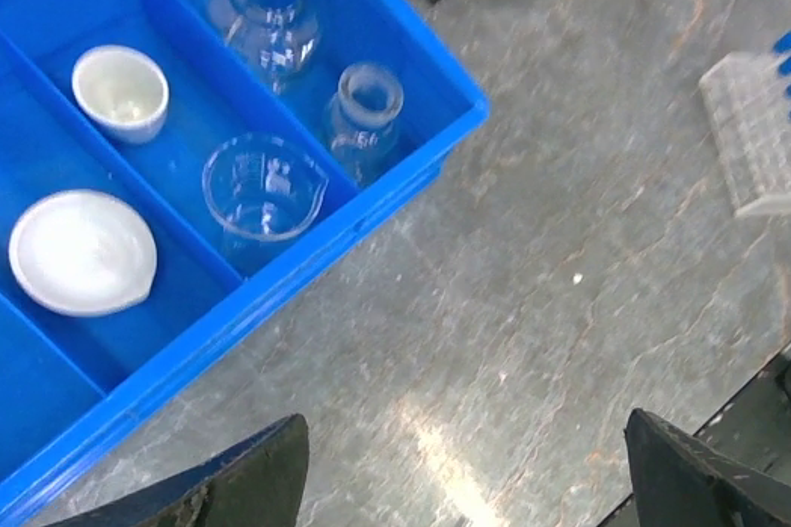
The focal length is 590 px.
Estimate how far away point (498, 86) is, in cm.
44.9
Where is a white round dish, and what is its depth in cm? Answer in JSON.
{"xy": [80, 251], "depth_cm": 30.5}
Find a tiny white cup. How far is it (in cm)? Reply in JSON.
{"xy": [121, 89], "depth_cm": 32.1}
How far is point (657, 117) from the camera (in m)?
0.501
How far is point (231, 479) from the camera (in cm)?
10.1
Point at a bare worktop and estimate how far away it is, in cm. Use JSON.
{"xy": [586, 304], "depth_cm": 44.1}
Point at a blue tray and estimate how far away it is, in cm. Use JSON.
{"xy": [360, 213], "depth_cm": 30.1}
